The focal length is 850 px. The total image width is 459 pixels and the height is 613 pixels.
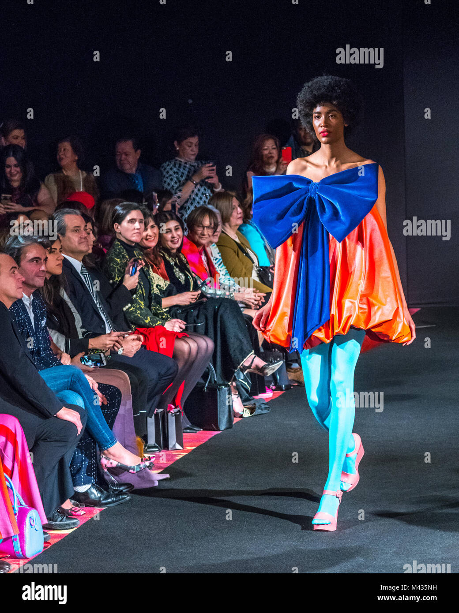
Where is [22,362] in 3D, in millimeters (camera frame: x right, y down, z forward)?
(-718, 195, 2943)

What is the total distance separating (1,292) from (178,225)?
198 cm

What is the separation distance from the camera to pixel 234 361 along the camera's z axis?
15.7ft

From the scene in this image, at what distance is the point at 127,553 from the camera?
8.91 feet

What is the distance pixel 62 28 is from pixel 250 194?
6.12 feet

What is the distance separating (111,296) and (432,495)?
1816mm

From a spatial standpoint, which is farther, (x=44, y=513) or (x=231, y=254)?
(x=231, y=254)

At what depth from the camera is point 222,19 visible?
26.4ft

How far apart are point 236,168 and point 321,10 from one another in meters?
2.25

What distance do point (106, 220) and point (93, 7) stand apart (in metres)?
2.94

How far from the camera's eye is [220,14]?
8.03 metres

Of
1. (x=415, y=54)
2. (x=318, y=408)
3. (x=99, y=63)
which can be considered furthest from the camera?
(x=415, y=54)

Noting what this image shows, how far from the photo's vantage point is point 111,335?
3.77 meters

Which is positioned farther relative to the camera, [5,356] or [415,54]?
[415,54]

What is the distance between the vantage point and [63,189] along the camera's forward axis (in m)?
5.30

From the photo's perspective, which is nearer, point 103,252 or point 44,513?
point 44,513

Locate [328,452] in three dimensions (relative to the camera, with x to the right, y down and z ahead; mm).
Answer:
(465, 686, 3973)

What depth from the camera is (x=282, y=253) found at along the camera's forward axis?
3094 mm

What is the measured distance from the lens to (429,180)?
1030 cm

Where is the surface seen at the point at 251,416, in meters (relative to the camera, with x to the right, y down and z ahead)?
(0.13, 0.63, 4.86)

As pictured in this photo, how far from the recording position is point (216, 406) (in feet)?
14.9

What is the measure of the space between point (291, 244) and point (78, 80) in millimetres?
3921
